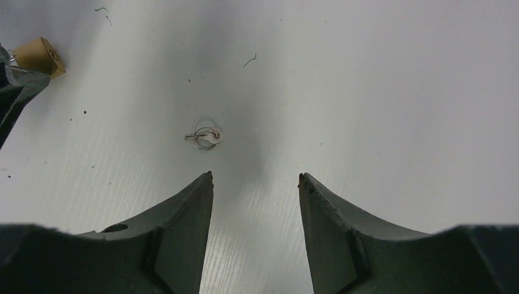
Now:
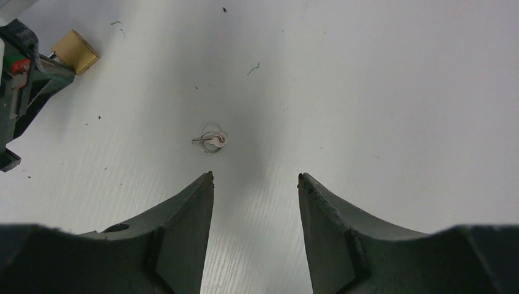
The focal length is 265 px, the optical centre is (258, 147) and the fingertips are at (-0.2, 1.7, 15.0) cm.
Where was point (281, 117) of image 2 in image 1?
[280, 111]
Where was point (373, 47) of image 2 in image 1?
[374, 39]
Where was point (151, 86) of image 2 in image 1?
[140, 79]
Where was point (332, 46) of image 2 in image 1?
[332, 37]
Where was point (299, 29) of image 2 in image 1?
[298, 18]
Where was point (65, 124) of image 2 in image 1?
[48, 121]
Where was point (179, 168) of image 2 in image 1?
[172, 165]
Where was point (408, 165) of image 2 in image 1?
[408, 161]
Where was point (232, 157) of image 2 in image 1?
[228, 154]
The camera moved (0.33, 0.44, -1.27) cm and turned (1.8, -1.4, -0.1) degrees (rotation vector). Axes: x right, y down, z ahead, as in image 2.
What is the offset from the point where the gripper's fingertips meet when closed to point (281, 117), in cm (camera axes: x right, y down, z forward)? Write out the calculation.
Same point in image 1: (280, 111)
Lens distortion: small
Corrected for the turn = (280, 111) rotated by (-1.8, 1.4, 0.1) degrees = (286, 119)
Parallax in x = 286 − 281 = 5 px, too small to triangulate
Depth ≈ 26.9 cm
Right of the camera = (x − centre x) × depth ÷ focal length = (281 − 258) × 26.9 ÷ 265 = 2.3 cm
Down from the camera = (y − centre y) × depth ÷ focal length = (117 − 147) × 26.9 ÷ 265 = -3.0 cm
Offset = (right, down, depth) − fingertips = (2.3, -3.0, 26.9) − (-0.2, 1.7, 15.0) = (2.5, -4.7, 11.9) cm
Would the fingertips close on that exact spot? no
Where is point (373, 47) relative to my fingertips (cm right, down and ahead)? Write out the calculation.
Same point in image 1: (374, 39)
Lens distortion: small
Corrected for the turn = (374, 39) rotated by (-1.8, 1.4, 0.1) degrees = (381, 48)
Parallax in x = 381 − 373 = 8 px, too small to triangulate
Depth ≈ 28.0 cm
Right of the camera ≈ 12.3 cm
Down from the camera ≈ -10.7 cm
Offset = (right, down, depth) − fingertips = (12.3, -10.7, 28.0) − (-0.2, 1.7, 15.0) = (12.5, -12.4, 13.0) cm
Would the fingertips close on that exact spot? no
